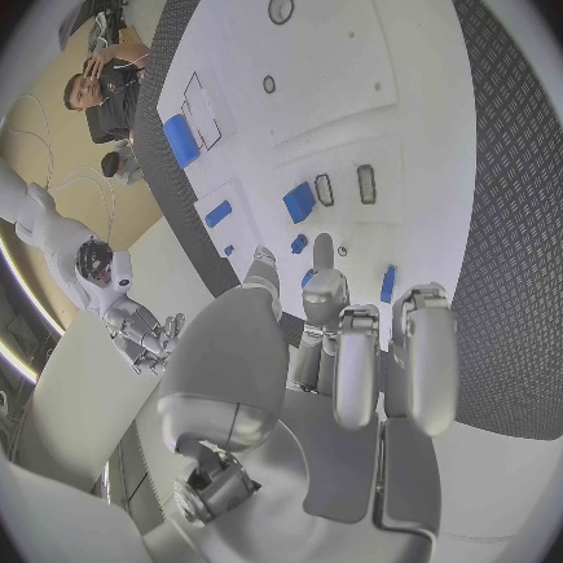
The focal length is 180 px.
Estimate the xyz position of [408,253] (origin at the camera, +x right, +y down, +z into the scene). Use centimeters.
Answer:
(10.3, -2.0, 12.0)

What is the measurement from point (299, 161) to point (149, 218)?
1617 millimetres

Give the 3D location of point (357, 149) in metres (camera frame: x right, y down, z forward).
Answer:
(0.052, -0.074, 0.102)

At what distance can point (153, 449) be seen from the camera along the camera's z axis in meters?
0.766

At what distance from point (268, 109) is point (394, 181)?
10.9 cm

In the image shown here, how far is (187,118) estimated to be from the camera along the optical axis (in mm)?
175

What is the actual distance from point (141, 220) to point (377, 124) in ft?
5.521

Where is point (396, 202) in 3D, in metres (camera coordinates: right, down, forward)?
(0.081, -0.046, 0.104)

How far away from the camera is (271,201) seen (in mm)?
185

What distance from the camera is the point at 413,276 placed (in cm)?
12.7

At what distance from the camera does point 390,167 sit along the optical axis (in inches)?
3.73

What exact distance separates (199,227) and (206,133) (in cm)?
22.1

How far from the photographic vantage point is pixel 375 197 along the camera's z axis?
0.112 metres

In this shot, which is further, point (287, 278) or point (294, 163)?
point (287, 278)

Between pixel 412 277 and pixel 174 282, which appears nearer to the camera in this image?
pixel 412 277

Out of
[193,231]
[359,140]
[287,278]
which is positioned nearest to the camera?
[359,140]

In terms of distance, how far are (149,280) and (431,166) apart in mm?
1633

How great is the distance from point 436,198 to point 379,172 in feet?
0.140

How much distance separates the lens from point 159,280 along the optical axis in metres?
1.267

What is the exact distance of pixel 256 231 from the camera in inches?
9.04

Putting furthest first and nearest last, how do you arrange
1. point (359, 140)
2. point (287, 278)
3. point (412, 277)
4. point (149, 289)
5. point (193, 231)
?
point (149, 289), point (193, 231), point (287, 278), point (412, 277), point (359, 140)

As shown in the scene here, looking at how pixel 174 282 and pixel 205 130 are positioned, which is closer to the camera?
pixel 205 130

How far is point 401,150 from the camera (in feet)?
0.281
